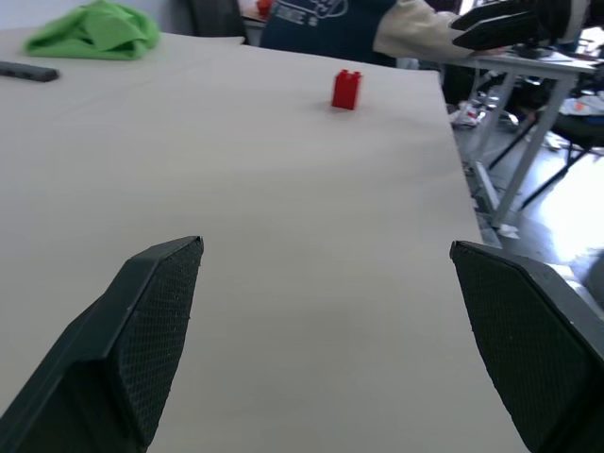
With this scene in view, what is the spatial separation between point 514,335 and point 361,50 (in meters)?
0.91

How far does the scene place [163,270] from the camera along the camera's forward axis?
0.08 m

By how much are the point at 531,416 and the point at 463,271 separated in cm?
3.7

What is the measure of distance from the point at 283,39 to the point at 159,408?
94.9 centimetres

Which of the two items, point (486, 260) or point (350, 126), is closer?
point (486, 260)

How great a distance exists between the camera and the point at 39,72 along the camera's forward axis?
1.525ft

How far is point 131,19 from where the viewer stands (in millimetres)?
584

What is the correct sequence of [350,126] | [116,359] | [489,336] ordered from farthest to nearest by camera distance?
[350,126], [489,336], [116,359]

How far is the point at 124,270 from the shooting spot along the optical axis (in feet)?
0.24

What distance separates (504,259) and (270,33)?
0.95m

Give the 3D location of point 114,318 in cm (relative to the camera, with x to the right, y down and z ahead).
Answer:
(-3.1, 1.5, 6.1)

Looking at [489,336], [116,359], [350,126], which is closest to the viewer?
[116,359]

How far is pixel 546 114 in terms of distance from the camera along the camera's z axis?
1.22 metres

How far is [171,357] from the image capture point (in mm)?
77

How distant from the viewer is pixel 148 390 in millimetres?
67

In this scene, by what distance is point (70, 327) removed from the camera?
0.201 feet

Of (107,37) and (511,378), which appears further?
(107,37)

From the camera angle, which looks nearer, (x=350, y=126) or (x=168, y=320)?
(x=168, y=320)

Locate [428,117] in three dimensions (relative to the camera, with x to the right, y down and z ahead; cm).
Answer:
(15.9, -13.9, 46.3)

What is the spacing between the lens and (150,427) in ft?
0.22

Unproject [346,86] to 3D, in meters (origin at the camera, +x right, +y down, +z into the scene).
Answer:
(0.054, -0.173, 0.451)

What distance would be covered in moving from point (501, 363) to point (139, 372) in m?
0.07

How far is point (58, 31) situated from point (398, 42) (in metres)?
0.67
